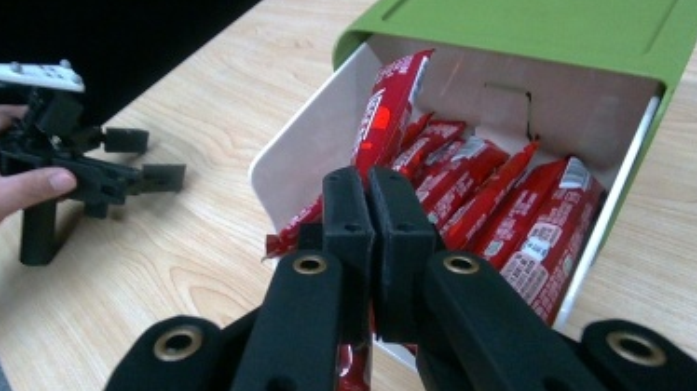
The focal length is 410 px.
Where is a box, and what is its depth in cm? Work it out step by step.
Position in the image: (561, 40)
Edges: (347, 30), (641, 157)
Span in the image = √((641 − 347)² + (157 − 30)²) = 320 px
Physical span ≈ 14.1 cm
Depth = focal length × physical span / span in the image = 410 × 14.1 / 320 = 18.1 cm
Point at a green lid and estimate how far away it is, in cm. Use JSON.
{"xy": [597, 13], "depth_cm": 17.1}
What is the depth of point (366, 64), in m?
0.224
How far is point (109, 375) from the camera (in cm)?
26.3
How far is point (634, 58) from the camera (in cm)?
14.4
